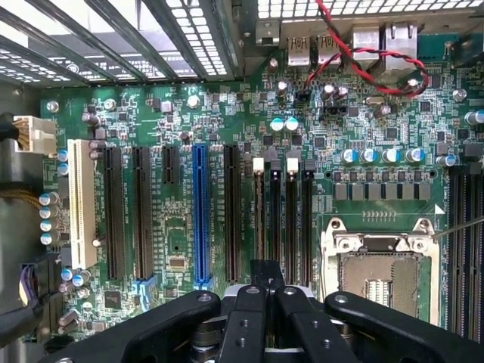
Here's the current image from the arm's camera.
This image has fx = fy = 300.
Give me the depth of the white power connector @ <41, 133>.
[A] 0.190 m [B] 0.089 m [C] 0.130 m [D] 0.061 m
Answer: A
